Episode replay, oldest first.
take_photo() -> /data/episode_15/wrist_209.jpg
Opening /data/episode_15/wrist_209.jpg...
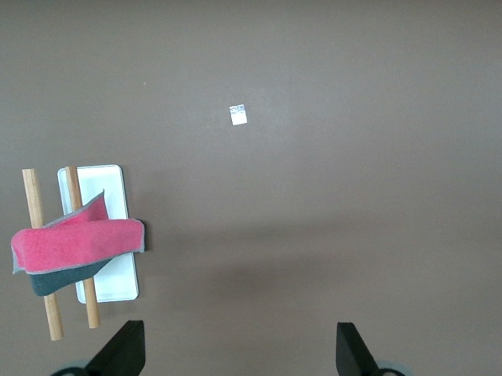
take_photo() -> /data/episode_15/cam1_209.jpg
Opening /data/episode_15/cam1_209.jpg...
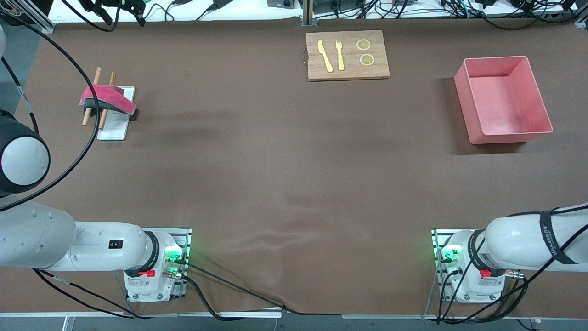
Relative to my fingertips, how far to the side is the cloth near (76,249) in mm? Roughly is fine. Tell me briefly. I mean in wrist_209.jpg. 250 millimetres left, more or less.
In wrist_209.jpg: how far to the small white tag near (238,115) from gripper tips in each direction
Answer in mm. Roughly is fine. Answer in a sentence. The fingertips need to go 30 millimetres left, 178 millimetres up and 396 millimetres forward.
